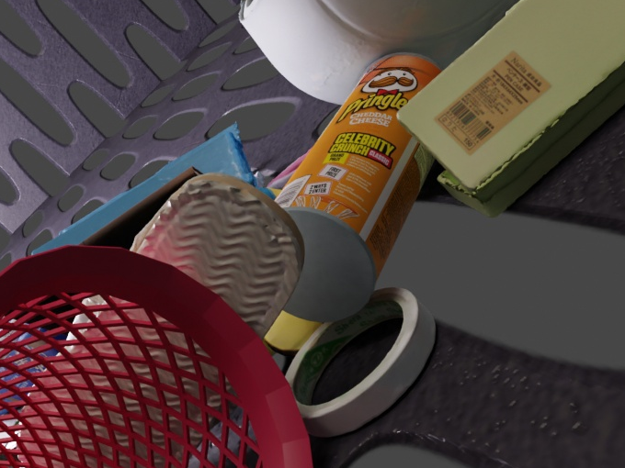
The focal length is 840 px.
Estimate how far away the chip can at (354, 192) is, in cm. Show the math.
Edges: (415, 54), (290, 314)
True span across the line of sight ≈ 18.3 cm
Apparent span = √((415 − 290)² + (314 − 54)²) = 288 px
Depth = focal length × true span / apparent span = 840 × 18.3 / 288 = 53.4 cm
